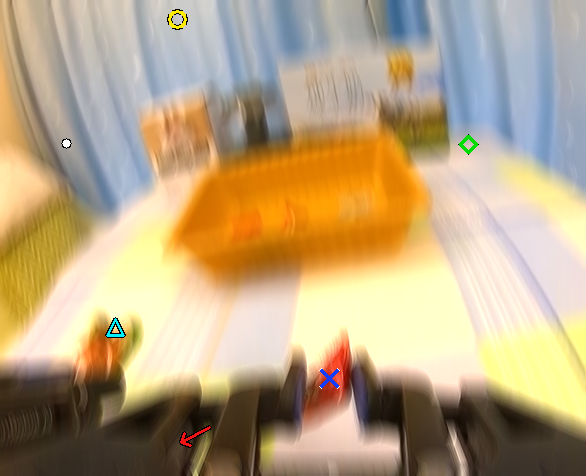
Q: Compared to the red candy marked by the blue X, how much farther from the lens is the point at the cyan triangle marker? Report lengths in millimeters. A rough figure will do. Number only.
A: 241
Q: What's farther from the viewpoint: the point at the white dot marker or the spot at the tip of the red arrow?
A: point at the white dot marker
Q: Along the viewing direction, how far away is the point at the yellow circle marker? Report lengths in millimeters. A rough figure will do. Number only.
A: 857
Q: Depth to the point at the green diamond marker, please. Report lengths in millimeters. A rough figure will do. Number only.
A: 625
